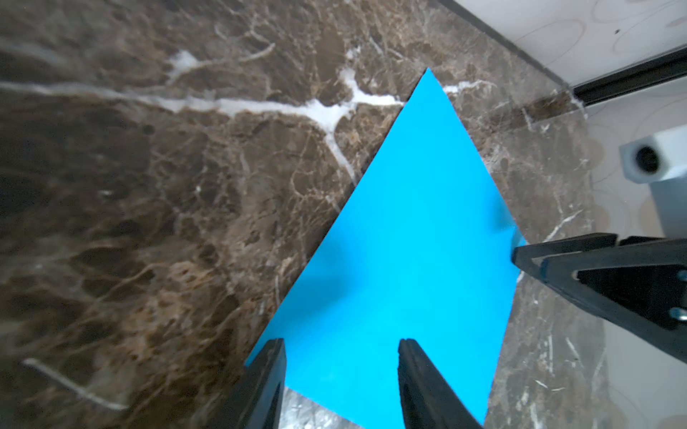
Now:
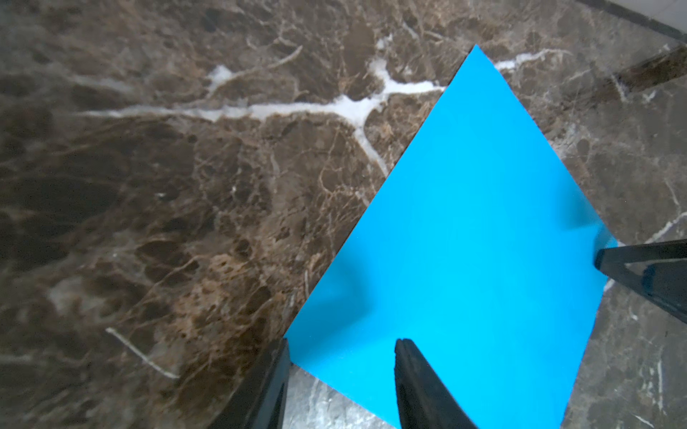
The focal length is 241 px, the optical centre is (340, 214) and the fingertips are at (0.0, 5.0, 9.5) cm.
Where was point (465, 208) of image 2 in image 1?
[421, 213]
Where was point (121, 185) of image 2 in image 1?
[50, 179]
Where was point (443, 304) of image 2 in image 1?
[403, 301]
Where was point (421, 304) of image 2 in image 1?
[384, 303]
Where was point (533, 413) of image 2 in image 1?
[469, 390]
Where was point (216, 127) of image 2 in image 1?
[178, 119]
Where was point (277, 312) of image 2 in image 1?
[246, 321]
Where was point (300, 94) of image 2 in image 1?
[272, 93]
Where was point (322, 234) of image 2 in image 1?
[293, 238]
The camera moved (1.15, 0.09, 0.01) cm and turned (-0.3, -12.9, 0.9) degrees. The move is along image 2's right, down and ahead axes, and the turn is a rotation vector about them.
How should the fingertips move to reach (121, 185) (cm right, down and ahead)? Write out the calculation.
Match in image 1: (50, 179)
Lens distortion: small
Without the rotation = (50, 179) rotated by (0.3, 12.9, -0.9) degrees = (155, 188)
Disparity in x = 155 - 121 = 34 px
Pixels from centre = 155 - 340 = -185 px
Depth = (focal length * move right - pixels from centre * move ahead) / disparity = (241 * 1.15 - (-185) * 0.01) / 34 = (277.15 - (-1.85)) / 34 = 279 / 34 = 8.2 cm
Right of the camera = (x - centre x) * depth / focal length = (121 - 340) * 8.2 / 241 = -7.5 cm
Down from the camera = (y - centre y) * depth / focal length = (185 - 214) * 8.2 / 241 = -1.0 cm
From the fingertips = (right, down, depth) - fingertips = (-7.5, -1.0, 8.2) - (0.0, 5.0, 9.5) = (-7.5, -6.0, -1.3) cm
Would closing now pinch that exact spot? no
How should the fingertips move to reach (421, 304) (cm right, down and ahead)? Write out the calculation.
Match in image 1: (384, 303)
Lens distortion: small
Without the rotation = (384, 303) rotated by (0.3, 12.9, -0.9) degrees = (445, 307)
Disparity in x = 445 - 421 = 24 px
Pixels from centre = 445 - 340 = 105 px
Depth = (focal length * move right - pixels from centre * move ahead) / disparity = (241 * 1.15 - 105 * 0.01) / 24 = (277.15 - 1.05) / 24 = 276.1 / 24 = 11.5 cm
Right of the camera ~ 3.9 cm
Down from the camera ~ 4.0 cm
From the fingertips = (right, down, depth) - fingertips = (3.9, 4.0, 11.5) - (0.0, 5.0, 9.5) = (3.9, -1.0, 2.0) cm
Would closing now pinch that exact spot? no
